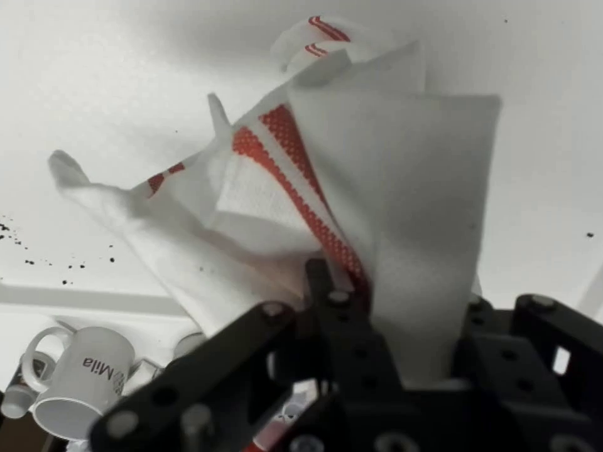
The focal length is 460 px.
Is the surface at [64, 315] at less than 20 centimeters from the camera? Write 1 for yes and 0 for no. 0
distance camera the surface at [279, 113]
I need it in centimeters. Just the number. 15.4
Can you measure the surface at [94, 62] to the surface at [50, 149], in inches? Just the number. 3.8
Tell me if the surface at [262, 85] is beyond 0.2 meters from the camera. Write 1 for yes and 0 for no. 1
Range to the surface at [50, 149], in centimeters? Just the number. 39.3
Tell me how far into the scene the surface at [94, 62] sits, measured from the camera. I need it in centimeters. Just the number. 35.0
